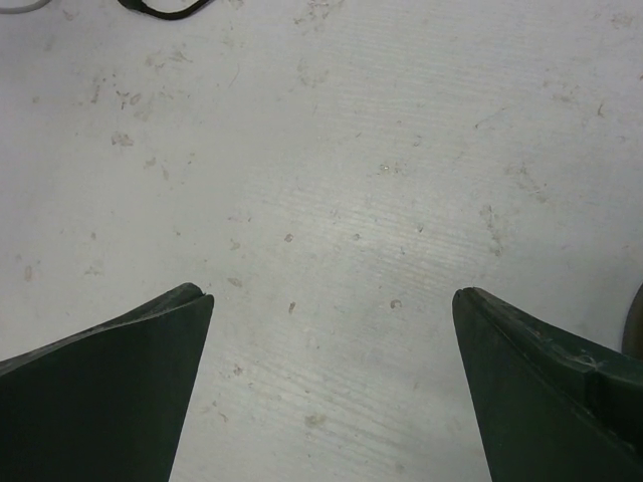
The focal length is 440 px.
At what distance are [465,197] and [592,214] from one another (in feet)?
0.217

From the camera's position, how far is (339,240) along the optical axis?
0.871 ft

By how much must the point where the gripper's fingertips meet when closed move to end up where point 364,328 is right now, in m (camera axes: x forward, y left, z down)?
(0.102, -0.022, 0.033)

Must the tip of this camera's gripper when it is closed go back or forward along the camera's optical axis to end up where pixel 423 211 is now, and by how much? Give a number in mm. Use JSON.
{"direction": "forward", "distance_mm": 104}

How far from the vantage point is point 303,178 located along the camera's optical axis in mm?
280

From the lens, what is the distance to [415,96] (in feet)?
0.875

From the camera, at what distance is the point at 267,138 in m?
0.293

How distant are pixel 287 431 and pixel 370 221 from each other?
0.434ft

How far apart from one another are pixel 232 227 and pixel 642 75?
255 mm

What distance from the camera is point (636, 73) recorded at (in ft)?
0.755

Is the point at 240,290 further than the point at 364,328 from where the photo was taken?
Yes

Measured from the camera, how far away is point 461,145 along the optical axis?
0.253 meters

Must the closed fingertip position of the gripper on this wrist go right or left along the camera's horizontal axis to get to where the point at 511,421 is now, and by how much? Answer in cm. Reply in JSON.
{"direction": "right", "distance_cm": 4.2}

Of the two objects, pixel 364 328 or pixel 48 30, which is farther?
pixel 48 30

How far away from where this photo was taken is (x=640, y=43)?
0.232m

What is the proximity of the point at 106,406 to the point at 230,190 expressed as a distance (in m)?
0.219

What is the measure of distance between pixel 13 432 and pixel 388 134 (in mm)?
241

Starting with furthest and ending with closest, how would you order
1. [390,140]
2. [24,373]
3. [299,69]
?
[299,69], [390,140], [24,373]

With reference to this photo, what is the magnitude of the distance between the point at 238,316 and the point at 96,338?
0.185 metres

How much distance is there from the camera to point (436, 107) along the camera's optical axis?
26.1 centimetres

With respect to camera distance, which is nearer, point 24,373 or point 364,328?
point 24,373

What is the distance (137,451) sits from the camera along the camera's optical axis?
0.099 m

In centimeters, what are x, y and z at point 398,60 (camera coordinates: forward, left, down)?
(27.5, -4.9, -11.5)

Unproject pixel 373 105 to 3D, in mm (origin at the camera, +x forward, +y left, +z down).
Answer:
(274, -33, -85)

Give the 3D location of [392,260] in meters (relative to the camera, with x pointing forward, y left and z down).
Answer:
(0.253, -0.041, 0.011)

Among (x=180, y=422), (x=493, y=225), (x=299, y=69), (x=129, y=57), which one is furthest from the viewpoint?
(x=129, y=57)

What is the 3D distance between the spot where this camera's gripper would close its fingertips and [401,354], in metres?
0.112
